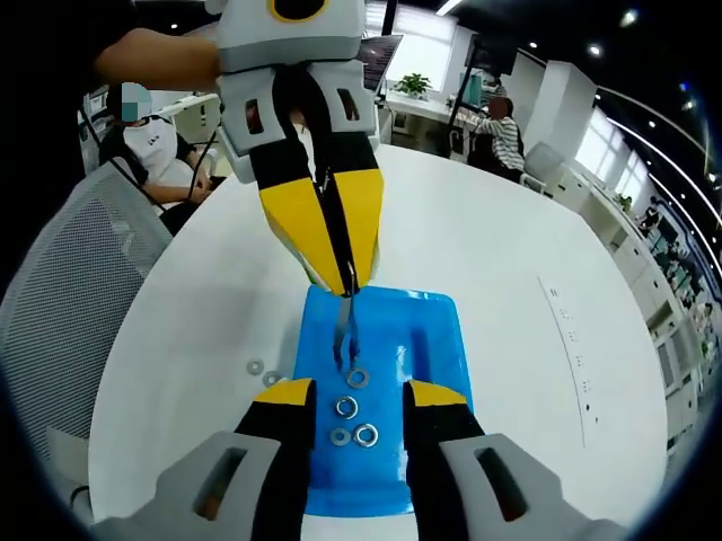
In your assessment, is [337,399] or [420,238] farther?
[420,238]

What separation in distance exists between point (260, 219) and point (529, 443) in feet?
1.425

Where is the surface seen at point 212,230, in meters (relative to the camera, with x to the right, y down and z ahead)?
(-0.210, -0.063, 0.282)

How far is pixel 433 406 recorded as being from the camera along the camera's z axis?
0.266 ft

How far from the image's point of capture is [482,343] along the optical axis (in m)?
0.231

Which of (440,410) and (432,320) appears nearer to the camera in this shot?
(440,410)

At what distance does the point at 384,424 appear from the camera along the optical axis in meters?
0.164

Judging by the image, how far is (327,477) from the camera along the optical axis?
0.129 metres

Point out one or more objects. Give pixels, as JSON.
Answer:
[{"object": "tweezers", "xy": [345, 321]}]

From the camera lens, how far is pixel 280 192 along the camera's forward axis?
81 mm

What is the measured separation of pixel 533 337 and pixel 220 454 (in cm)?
32.8

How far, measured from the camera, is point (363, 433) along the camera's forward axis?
158mm

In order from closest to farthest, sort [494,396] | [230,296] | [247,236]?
[494,396] → [230,296] → [247,236]

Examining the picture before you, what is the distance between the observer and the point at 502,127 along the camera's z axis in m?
1.345

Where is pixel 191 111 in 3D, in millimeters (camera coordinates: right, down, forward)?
(-2413, -2319, 2071)

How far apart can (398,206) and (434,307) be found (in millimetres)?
228

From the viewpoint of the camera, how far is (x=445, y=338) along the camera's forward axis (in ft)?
0.616

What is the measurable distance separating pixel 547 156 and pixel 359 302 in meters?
2.139
